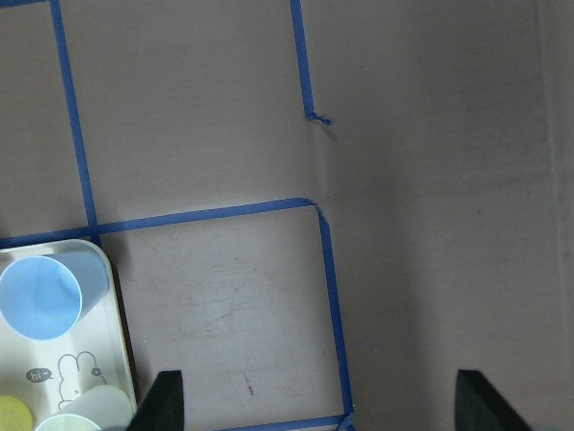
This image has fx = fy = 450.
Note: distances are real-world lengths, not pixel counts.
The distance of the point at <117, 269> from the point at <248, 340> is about 15.8 centimeters.
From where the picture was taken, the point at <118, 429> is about 42.7 centimeters away.
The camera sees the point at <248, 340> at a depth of 47.8 centimeters.
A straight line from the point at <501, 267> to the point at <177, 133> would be 36.4 centimeters long.
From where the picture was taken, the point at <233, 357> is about 48.0 centimeters away.
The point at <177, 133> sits 45.7 centimeters from the camera.
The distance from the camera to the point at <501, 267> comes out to 46.5 centimeters.
